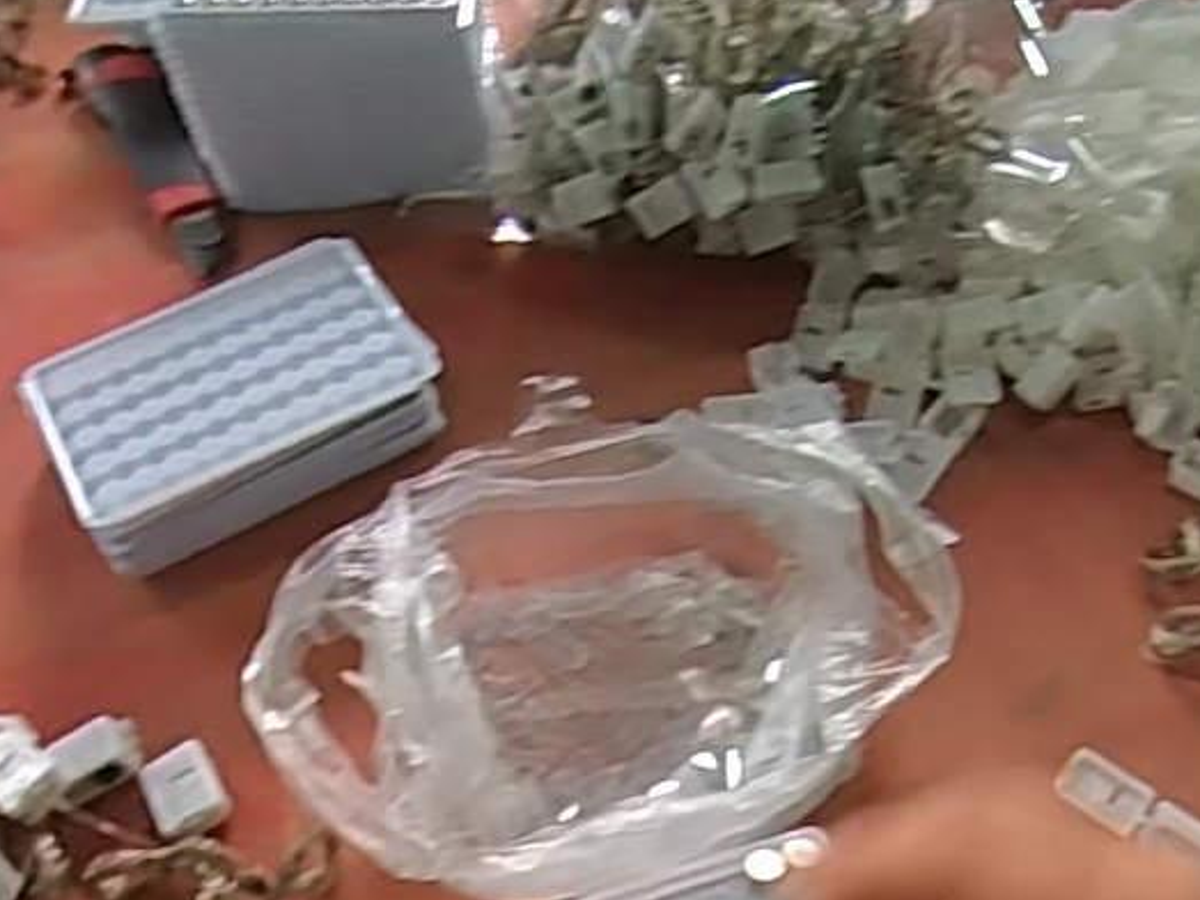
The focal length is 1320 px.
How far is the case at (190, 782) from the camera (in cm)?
41.7
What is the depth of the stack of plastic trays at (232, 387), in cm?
50.1
